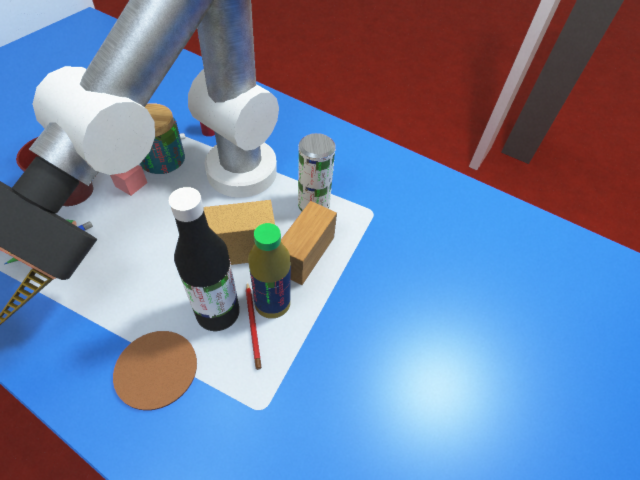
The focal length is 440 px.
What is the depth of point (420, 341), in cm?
59.4
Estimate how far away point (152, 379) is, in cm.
54.1
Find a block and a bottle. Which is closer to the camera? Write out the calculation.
Block: at (130, 180), depth ~ 70.7 cm
Bottle: at (203, 263), depth ~ 47.0 cm
Compare the depths: 47.0 < 70.7
Closer: bottle
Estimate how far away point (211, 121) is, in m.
0.634
